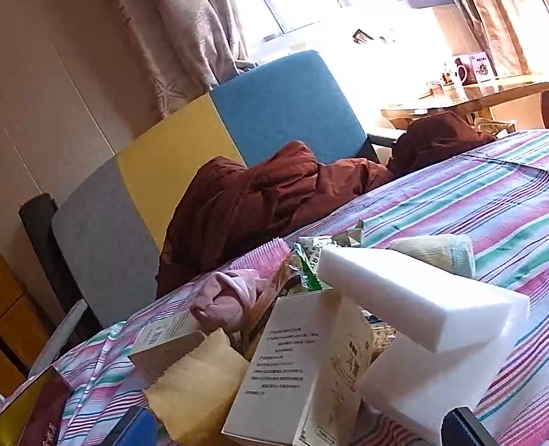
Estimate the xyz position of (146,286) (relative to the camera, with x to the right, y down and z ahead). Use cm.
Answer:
(-43.2, 19.6, 108.8)

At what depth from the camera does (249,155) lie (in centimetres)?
103.6

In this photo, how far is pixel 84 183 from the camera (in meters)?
1.10

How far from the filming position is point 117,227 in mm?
1080

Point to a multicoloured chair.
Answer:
[189, 150]

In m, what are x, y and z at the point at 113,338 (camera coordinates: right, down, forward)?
(-0.284, 0.185, 0.527)

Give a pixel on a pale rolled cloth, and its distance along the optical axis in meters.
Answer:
(440, 250), 0.235 meters

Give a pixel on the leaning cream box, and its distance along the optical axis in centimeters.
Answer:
(295,379), 15.5 centimeters

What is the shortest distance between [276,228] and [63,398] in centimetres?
39.7

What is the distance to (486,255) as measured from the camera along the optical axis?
25.7 centimetres

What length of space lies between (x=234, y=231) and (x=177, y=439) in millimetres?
361

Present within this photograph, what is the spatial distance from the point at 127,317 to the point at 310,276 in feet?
3.50

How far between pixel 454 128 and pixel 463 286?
1.522ft

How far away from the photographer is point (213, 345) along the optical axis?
229 millimetres

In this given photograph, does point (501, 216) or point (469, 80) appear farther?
point (469, 80)

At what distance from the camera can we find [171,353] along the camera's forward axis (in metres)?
0.29

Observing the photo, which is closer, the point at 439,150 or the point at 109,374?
the point at 109,374

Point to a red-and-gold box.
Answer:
(21, 435)

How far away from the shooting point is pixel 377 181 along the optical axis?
0.57 meters

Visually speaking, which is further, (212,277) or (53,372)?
(53,372)

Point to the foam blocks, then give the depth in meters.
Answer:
[418, 301], 0.129 meters

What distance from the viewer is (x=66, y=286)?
1.18 metres
